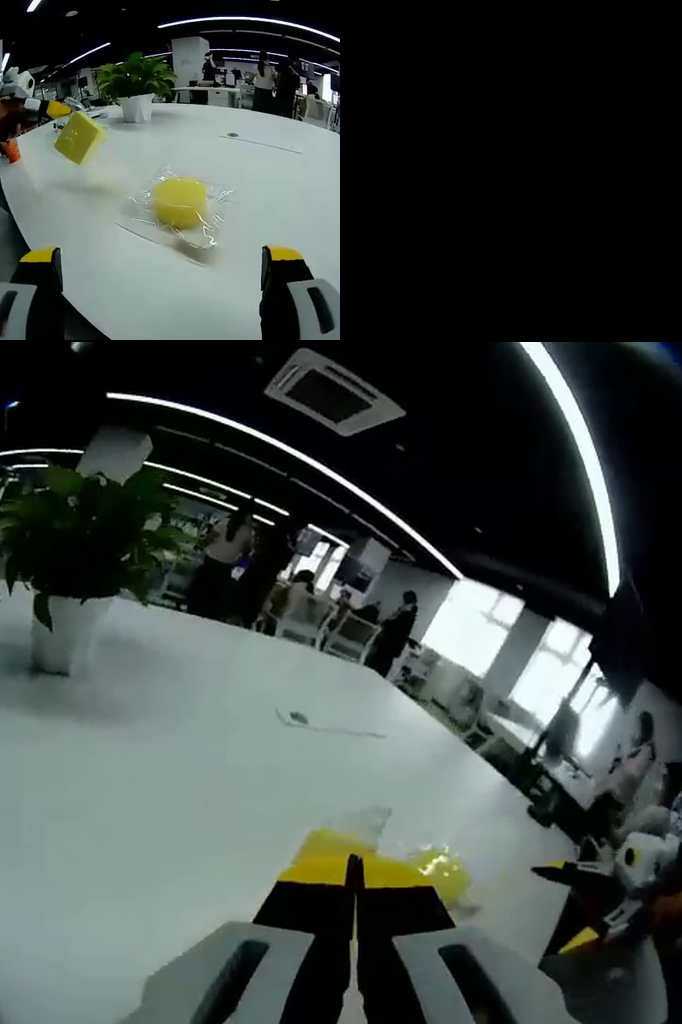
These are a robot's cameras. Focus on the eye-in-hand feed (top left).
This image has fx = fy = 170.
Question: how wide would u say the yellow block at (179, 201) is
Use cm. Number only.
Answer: 7.3

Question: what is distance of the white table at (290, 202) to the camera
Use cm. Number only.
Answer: 24.2

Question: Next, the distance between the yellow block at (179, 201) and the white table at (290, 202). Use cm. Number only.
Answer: 21.3

